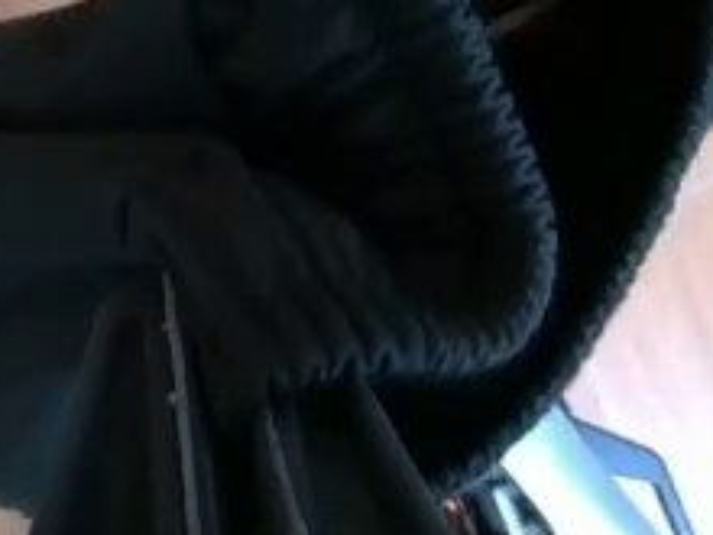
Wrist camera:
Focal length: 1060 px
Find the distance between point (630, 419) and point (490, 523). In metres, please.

0.338 metres

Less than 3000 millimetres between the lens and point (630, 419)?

yes

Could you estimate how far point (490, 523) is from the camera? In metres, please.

1.147 metres

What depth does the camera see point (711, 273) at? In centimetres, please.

144.1 centimetres

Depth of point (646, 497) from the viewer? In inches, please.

47.1 inches

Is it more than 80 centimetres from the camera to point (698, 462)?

yes

